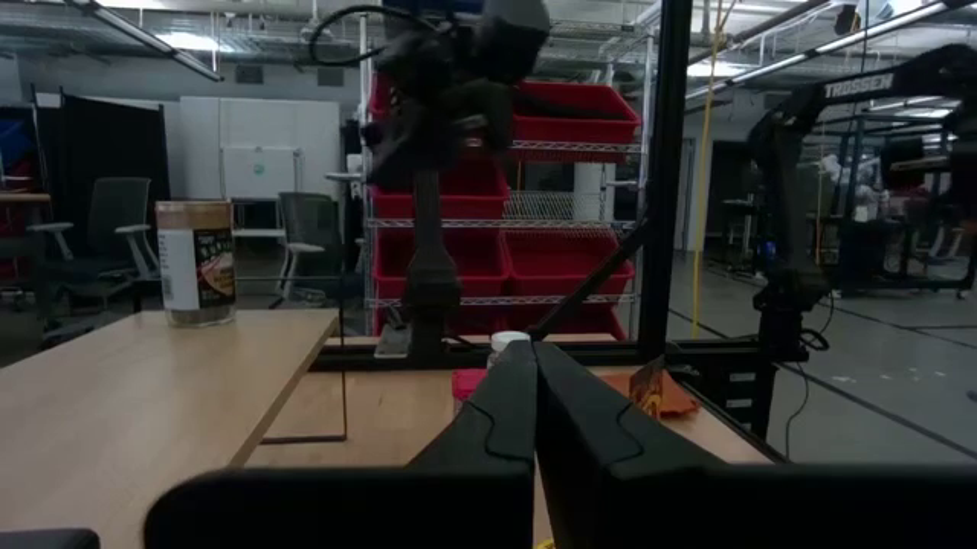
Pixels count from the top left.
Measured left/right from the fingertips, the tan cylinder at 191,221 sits 26.6 cm left.
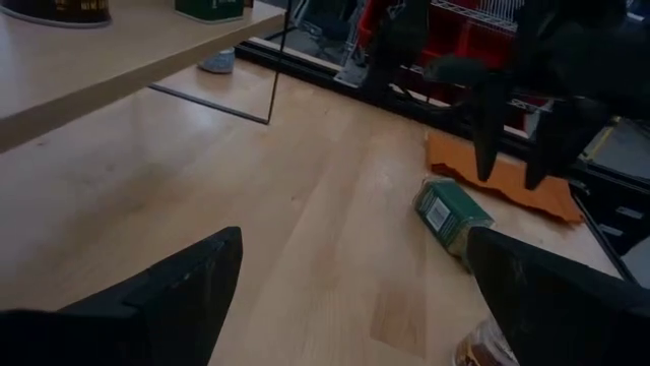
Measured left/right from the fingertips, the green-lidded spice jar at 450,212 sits 11.7 cm right.
